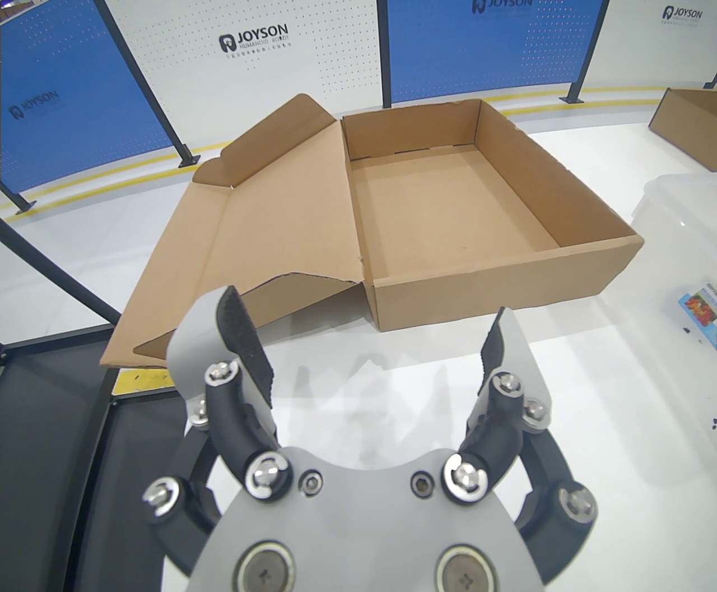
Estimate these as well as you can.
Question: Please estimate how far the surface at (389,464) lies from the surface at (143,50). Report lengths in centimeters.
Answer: Around 206.5 cm, point to point.

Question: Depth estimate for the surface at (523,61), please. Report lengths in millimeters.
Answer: Roughly 1626 mm.

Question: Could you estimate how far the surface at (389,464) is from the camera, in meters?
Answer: It's about 0.183 m away.

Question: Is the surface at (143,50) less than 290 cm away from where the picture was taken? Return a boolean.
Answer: true

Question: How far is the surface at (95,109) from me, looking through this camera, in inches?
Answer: I'd estimate 53.3 in.

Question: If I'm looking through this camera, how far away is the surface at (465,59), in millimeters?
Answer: Close to 1592 mm.

